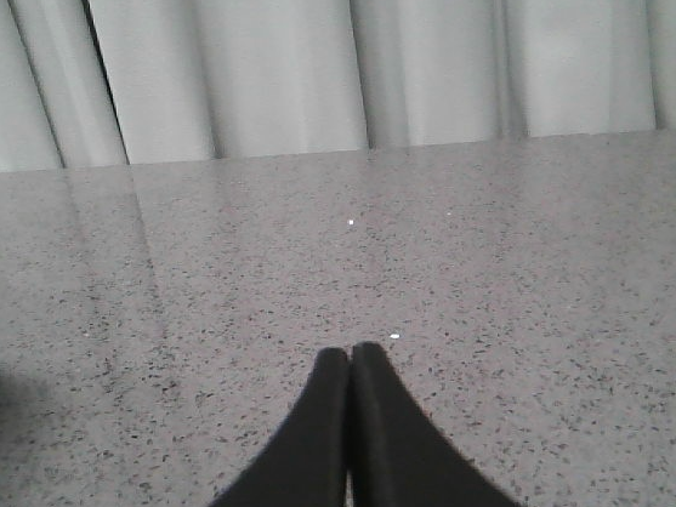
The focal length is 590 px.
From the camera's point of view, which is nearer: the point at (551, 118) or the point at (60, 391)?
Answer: point at (60, 391)
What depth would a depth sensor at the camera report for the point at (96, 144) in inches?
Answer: 25.8
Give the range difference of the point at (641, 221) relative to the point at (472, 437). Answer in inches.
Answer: 6.5
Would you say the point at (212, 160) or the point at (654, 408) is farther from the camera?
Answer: point at (212, 160)
